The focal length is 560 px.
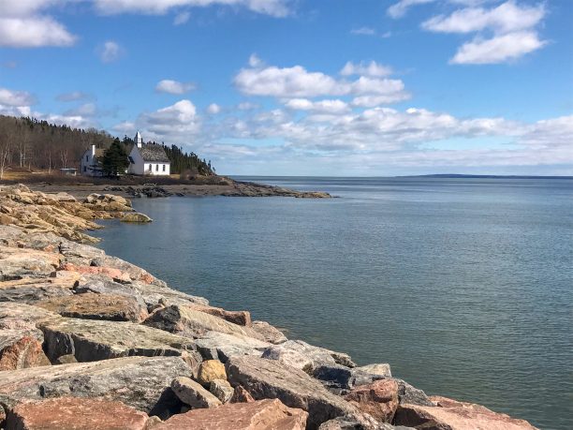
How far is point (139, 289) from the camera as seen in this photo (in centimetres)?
1800

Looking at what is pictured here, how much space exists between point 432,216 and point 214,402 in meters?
65.2

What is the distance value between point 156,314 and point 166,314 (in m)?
0.25

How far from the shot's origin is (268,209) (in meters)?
79.3

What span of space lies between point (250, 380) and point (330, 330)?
10911 mm

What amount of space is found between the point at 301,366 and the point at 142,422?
3787mm

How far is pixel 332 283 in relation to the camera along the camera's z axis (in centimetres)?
2638

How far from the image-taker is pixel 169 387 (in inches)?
327

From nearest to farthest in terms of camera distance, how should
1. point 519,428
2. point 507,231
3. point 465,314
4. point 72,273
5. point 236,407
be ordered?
point 236,407
point 519,428
point 72,273
point 465,314
point 507,231

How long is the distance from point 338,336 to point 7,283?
32.8 feet

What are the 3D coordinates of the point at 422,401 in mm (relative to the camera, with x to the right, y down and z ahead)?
(2466, 3373, 10078)

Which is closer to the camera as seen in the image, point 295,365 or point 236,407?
point 236,407

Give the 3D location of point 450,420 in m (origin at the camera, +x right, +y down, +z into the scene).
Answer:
(2.70, 3.37, 9.14)

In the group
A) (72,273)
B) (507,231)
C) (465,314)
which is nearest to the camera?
(72,273)

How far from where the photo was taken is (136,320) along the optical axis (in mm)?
12023

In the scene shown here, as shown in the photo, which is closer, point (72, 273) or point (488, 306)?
point (72, 273)

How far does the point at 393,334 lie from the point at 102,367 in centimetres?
1195

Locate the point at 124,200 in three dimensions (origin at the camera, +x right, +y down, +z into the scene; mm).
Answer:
(-19384, -1676, 66438)

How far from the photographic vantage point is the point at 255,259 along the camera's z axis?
3294 centimetres

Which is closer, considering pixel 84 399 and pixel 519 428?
pixel 84 399

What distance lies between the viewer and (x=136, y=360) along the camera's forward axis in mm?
8906

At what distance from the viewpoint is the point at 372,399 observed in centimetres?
909

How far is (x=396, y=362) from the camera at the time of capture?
629 inches
